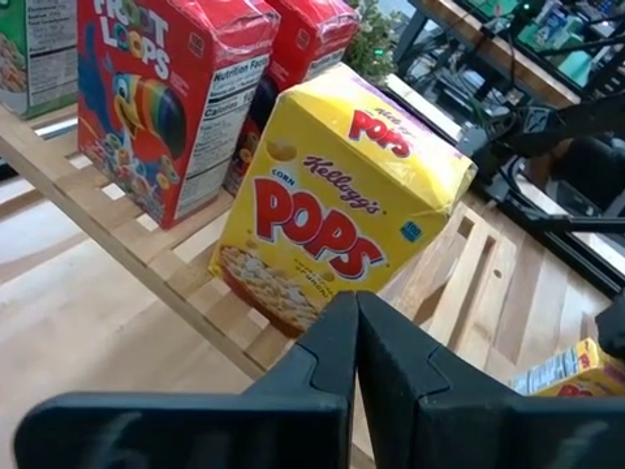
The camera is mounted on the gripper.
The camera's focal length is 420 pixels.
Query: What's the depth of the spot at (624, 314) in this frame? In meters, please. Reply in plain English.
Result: The spot at (624, 314) appears at a camera distance of 0.396 m.
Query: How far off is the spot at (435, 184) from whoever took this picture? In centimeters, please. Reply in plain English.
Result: In camera coordinates, the spot at (435, 184) has a depth of 14.4 cm.
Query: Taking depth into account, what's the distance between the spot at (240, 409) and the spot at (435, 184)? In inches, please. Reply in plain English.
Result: The distance of the spot at (240, 409) from the spot at (435, 184) is about 4.9 in.
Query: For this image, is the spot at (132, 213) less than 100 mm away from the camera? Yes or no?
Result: No.
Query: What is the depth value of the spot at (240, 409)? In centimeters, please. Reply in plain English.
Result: The distance between the lens and the spot at (240, 409) is 3.5 cm.
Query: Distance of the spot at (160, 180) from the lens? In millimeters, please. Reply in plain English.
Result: The spot at (160, 180) has a depth from the camera of 214 mm.
